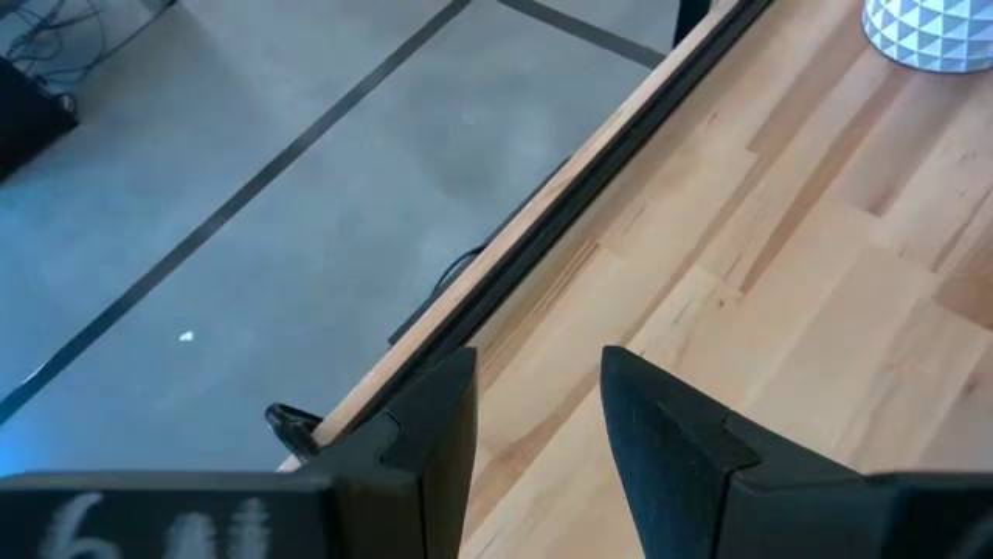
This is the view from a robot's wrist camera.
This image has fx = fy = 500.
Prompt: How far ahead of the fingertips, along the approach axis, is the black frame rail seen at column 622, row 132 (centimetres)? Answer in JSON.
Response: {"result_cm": 36.1}

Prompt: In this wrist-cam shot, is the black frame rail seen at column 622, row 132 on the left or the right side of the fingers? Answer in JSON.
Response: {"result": "right"}

